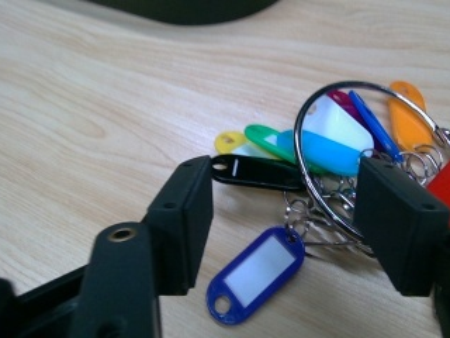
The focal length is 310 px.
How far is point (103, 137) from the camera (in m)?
0.17
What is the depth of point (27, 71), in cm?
19.8
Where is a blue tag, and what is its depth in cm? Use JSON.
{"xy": [256, 272], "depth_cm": 12.6}
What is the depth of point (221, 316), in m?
0.12
